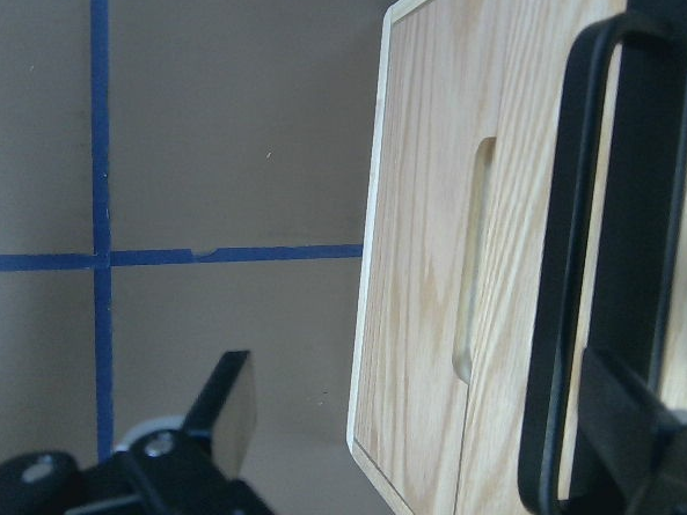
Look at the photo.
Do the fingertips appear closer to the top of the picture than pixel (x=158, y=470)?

yes

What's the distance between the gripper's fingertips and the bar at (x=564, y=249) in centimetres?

about 5.7 centimeters

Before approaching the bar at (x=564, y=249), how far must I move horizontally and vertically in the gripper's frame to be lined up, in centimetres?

right by 4.5 centimeters; up by 3.3 centimeters

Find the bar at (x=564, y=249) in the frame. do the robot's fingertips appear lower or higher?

lower

